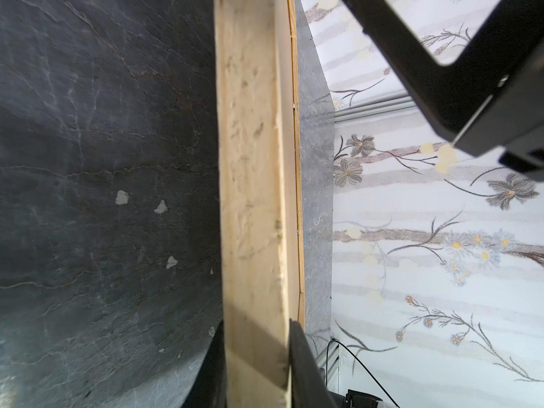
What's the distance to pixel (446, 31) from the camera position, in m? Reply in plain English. Looking through the camera, pixel (446, 31) is about 0.593 m away.
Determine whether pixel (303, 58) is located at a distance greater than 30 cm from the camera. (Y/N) Y
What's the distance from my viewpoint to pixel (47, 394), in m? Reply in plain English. Measured from the camera, pixel (47, 394) is 0.106 m away.
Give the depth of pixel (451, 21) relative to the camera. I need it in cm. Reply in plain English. The distance from the camera to pixel (451, 21) is 56.9 cm.
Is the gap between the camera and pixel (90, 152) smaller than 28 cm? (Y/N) Y
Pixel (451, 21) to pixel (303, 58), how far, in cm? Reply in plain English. distance from pixel (451, 21) to pixel (303, 58) is roughly 39.1 cm
